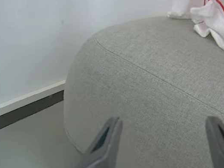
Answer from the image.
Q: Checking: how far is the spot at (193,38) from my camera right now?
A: About 368 mm from the camera.
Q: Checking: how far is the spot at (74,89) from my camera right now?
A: About 389 mm from the camera.
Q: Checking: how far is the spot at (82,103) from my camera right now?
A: About 378 mm from the camera.
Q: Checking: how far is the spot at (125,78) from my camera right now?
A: About 320 mm from the camera.
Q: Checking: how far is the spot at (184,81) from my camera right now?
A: About 287 mm from the camera.
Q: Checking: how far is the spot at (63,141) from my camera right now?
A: About 586 mm from the camera.
